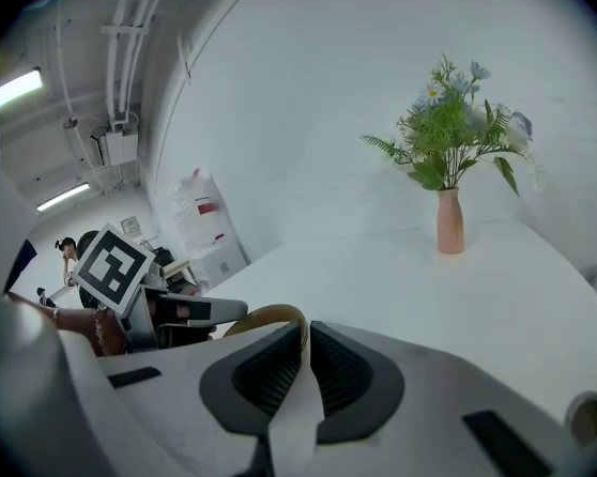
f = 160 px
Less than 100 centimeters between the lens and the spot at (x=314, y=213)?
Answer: Yes
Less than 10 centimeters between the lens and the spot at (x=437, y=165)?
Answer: No
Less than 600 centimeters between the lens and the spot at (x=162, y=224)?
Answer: Yes
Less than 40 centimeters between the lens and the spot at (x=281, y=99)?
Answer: No
